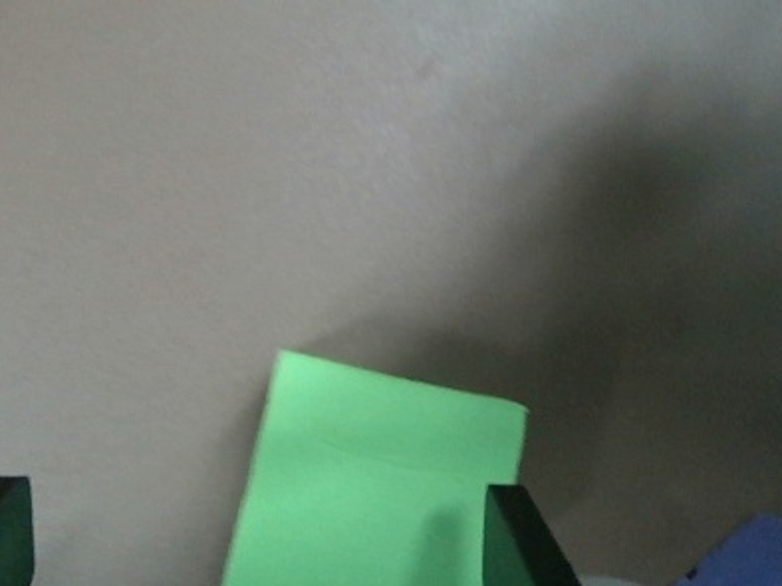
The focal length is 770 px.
Assuming x increases rightward, does the purple block at (781, 575) have a larger x-coordinate than the image's centre pixel?
=> yes
Which way should a wrist camera swing, right or left, to re-center its view from the green block at (356, 545) to the purple block at (781, 575)?
=> right
